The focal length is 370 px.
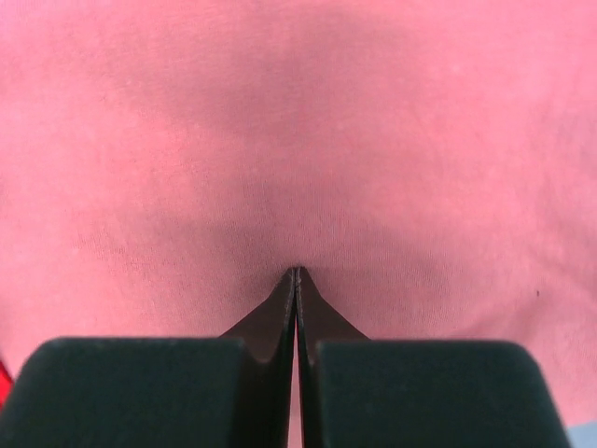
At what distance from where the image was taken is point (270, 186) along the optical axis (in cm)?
12.9

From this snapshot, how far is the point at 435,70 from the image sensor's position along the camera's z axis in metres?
0.125

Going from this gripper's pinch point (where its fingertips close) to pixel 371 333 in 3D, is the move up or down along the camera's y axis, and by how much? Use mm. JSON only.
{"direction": "down", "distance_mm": 23}

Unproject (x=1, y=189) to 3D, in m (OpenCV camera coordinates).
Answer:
(-0.099, -0.013, 0.121)

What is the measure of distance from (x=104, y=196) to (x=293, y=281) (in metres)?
0.071

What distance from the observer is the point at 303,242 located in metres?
0.135

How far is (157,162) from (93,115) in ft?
0.080

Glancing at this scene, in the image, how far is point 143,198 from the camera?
0.126 metres

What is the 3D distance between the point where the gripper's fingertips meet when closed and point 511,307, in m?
0.092

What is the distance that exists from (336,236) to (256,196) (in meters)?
0.033

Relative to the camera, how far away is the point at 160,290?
13.5 cm

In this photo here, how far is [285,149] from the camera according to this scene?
12.7cm

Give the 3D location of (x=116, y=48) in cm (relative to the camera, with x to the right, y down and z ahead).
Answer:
(-5.7, -5.6, 11.4)

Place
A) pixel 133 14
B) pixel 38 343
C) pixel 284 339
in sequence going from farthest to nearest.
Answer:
pixel 38 343 → pixel 133 14 → pixel 284 339

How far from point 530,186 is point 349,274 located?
0.254ft

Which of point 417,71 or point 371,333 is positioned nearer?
point 417,71

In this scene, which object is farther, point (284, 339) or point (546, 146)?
point (546, 146)

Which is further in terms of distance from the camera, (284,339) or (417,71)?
(417,71)

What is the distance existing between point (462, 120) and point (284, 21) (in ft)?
0.231

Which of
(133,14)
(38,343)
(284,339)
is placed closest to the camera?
(284,339)

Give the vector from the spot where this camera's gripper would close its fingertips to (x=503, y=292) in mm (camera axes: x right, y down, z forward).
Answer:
(86, 7, 1)

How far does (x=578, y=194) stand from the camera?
142 millimetres

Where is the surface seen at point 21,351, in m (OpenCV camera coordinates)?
(-0.103, 0.046, 0.135)

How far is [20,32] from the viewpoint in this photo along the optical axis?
109 mm

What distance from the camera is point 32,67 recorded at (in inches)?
4.44

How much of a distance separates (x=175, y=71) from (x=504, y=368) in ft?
0.396

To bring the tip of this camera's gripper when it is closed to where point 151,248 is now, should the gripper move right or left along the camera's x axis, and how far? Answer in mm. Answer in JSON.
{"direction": "left", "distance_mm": 51}
